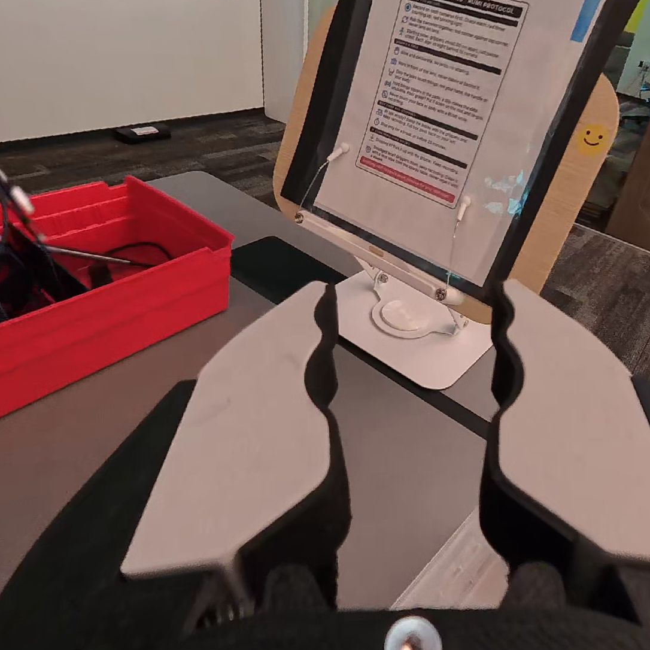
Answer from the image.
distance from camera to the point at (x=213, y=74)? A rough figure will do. 335 cm
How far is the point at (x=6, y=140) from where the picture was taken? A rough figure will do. 279 cm
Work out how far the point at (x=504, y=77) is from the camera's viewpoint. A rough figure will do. 39 cm
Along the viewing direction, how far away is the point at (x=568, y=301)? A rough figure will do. 194 cm
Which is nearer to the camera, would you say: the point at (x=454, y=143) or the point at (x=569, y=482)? the point at (x=569, y=482)
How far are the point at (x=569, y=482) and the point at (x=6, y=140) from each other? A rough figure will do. 330 cm
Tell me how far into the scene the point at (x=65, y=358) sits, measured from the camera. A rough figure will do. 51 cm
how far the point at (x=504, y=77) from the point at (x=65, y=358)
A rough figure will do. 47 cm
